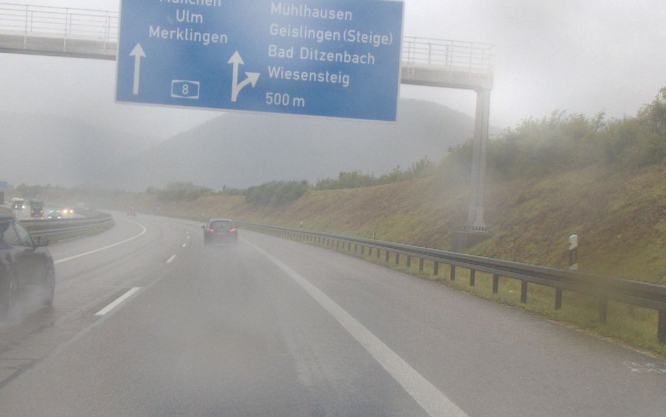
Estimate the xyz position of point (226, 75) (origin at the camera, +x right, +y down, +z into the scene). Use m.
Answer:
(-4.12, -4.87, 35.81)

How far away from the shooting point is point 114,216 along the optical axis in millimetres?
35451

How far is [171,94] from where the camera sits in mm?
35510

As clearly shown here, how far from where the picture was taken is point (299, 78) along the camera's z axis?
119ft

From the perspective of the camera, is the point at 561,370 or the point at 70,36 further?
the point at 70,36

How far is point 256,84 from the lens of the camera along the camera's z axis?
35985mm

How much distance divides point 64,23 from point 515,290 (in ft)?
69.9

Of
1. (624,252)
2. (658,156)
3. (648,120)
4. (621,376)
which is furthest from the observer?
(648,120)

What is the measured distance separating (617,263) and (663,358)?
14113mm

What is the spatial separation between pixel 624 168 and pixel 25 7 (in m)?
22.6

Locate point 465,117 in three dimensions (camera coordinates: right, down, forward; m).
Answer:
(5.12, -3.36, 36.55)

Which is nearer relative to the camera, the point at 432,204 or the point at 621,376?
the point at 621,376

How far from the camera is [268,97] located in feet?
118

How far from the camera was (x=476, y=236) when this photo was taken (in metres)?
36.5

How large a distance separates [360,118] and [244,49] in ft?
16.9

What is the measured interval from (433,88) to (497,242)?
6.31 meters

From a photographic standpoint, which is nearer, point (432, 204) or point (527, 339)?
point (527, 339)

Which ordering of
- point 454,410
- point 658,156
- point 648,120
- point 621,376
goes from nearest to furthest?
point 454,410 → point 621,376 → point 658,156 → point 648,120

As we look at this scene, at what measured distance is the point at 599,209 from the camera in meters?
30.9

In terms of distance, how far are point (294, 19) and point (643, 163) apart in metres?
13.8

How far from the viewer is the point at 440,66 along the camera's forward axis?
36.5 meters

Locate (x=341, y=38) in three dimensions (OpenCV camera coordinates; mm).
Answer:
(322, -6290, 36381)

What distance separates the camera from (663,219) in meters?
25.6
